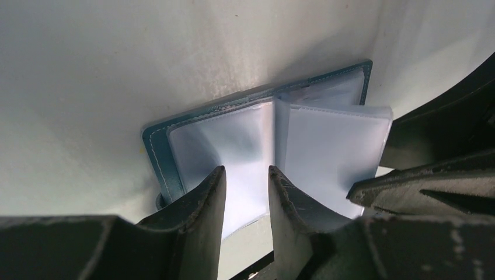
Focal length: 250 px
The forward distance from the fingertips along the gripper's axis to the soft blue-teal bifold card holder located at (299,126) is 1.5 centimetres.
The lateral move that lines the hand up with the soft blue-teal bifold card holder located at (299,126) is 3.1 centimetres to the right.
